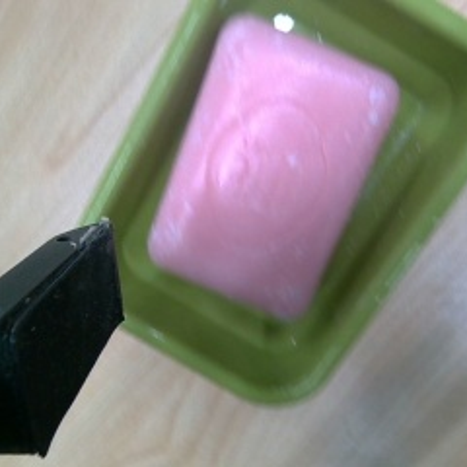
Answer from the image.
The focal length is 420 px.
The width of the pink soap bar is 5.0 cm.
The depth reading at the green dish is 15.0 cm.
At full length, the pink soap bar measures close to 7.4 cm.
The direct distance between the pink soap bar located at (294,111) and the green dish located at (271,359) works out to 8.6 cm.
